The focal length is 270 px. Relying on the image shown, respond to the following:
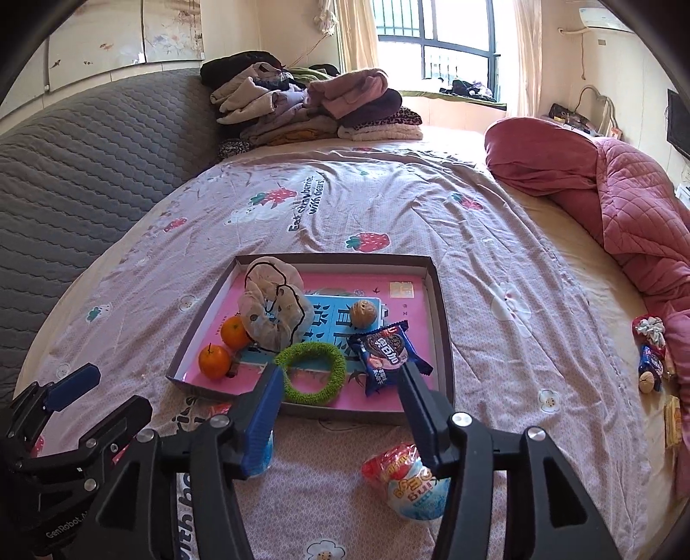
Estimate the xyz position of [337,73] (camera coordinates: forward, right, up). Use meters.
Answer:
(1.772, -0.052, 2.106)

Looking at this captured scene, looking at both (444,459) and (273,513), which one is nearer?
(444,459)

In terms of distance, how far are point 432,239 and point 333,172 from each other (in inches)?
14.66

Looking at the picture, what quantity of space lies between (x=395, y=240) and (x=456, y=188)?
273 mm

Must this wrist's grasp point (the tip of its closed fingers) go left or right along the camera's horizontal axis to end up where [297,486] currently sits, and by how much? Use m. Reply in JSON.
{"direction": "left", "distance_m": 0.040}

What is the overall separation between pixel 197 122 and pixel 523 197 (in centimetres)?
134.0

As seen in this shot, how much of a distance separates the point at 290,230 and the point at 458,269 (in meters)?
0.306

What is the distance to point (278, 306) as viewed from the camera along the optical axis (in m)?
0.299

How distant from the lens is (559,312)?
0.948ft

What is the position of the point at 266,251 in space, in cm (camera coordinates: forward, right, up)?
(44.4, -13.3, 8.8)

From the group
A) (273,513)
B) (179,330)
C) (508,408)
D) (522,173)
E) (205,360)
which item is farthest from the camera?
(522,173)

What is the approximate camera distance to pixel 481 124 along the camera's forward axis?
6.601 ft

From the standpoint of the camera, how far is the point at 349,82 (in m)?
0.849

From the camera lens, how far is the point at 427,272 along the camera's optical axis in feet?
1.183

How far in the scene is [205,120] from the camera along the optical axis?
0.930m

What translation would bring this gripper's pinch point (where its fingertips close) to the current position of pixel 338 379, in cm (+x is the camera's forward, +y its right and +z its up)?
(11.2, -0.5, -3.7)

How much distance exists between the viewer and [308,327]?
303mm

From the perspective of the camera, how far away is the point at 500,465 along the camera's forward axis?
61 millimetres

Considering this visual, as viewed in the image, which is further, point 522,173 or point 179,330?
point 522,173

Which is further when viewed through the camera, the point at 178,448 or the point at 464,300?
the point at 464,300

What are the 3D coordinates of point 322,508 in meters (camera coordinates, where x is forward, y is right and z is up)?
(0.172, -0.017, -0.173)

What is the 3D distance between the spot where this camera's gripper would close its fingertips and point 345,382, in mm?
139

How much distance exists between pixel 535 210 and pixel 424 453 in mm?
693

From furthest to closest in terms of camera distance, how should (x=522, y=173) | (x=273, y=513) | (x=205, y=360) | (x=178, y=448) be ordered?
(x=522, y=173), (x=205, y=360), (x=273, y=513), (x=178, y=448)

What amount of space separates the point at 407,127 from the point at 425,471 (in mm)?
1239

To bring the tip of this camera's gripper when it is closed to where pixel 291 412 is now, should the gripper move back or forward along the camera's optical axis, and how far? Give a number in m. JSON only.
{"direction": "forward", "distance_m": 0.101}

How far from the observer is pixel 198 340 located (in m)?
0.303
